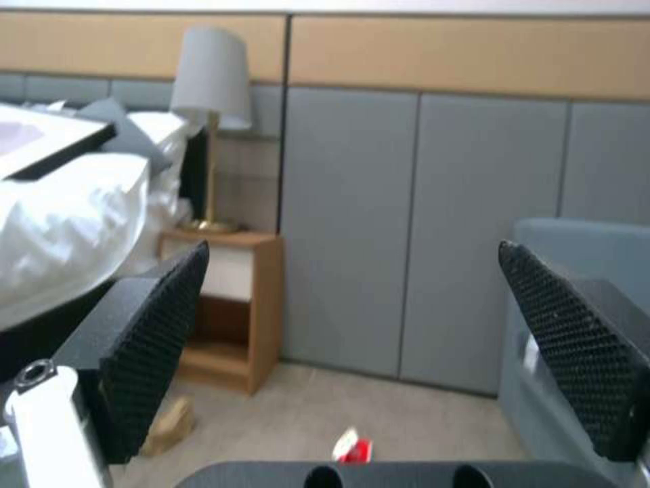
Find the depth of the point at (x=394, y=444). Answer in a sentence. I'd say 1.08 meters.
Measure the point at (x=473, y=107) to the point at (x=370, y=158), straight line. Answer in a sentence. I'd say 0.42 meters.
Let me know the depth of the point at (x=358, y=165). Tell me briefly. Somewhere near 1.37 meters.
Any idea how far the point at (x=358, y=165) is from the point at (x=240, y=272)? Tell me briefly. Roughly 0.58 meters.
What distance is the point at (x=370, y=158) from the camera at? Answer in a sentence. I'd estimate 1.36 meters.
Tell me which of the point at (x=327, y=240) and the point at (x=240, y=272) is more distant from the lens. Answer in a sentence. The point at (x=327, y=240) is more distant.
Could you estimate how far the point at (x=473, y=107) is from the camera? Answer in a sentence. I'd estimate 1.26 meters.
